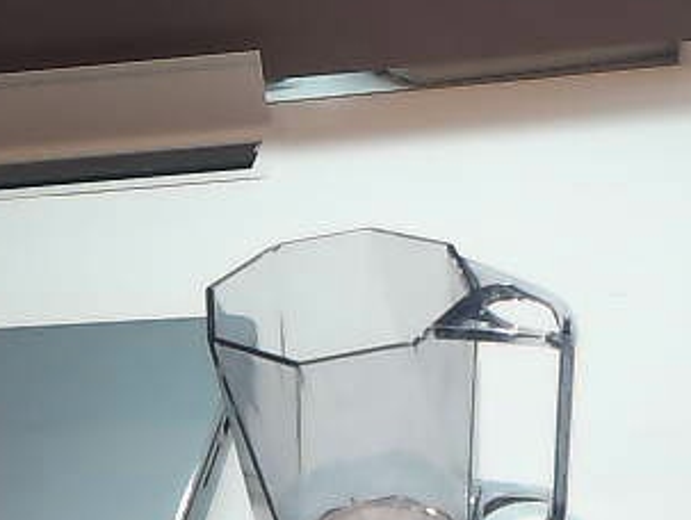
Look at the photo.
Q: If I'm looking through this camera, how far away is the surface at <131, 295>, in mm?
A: 544 mm
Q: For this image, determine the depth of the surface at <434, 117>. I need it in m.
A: 0.739 m
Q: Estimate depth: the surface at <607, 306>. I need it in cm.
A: 47.4 cm
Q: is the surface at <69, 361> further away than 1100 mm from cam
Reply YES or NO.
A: NO
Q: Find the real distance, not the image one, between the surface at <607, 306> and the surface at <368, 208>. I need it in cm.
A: 17.9 cm
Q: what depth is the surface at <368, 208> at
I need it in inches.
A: 23.9 in
